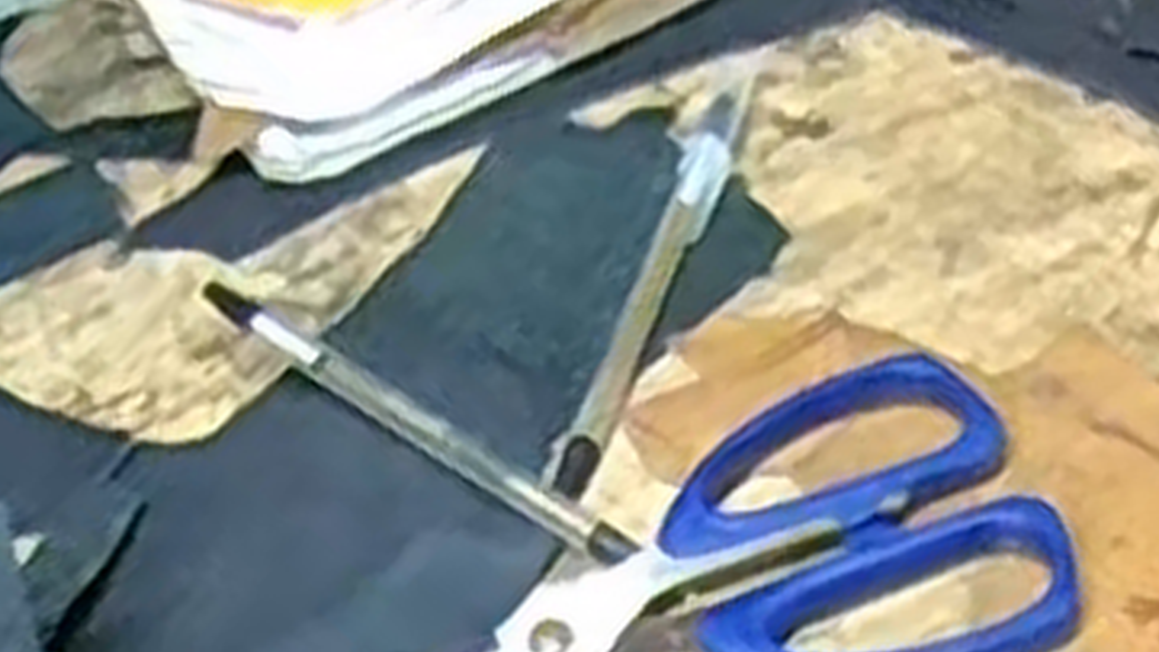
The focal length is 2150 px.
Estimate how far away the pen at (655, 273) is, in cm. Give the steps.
Opposite edges: (739, 73), (566, 495)
Real span across the view ≈ 11.1 cm
Span in pixels = √((739 - 566)² + (495 - 73)²) = 456 px
Depth = focal length · real span / span in pixels = 2150 · 11.1 / 456 = 52.3 cm
